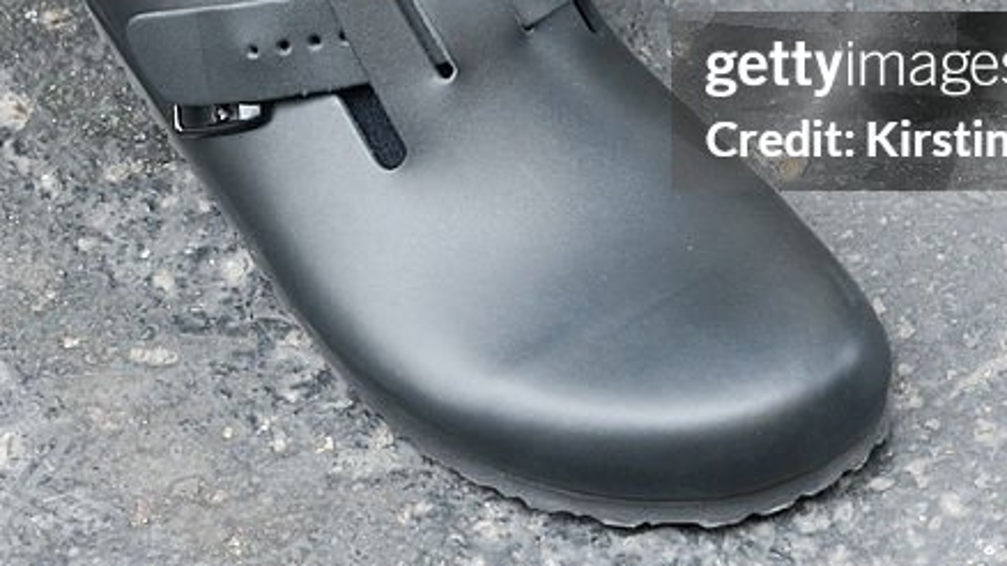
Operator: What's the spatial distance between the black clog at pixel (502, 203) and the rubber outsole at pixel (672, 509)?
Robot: About 79 mm apart.
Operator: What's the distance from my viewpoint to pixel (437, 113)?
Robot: Close to 779 mm.
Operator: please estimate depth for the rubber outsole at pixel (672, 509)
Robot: 764 mm.
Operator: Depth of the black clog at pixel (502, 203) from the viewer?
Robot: The camera is 775 mm from the black clog at pixel (502, 203).
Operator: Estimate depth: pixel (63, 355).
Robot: Approximately 818 mm.
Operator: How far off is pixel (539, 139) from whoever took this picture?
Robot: Close to 780 mm.
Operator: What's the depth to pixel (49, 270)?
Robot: Estimated at 836 mm.
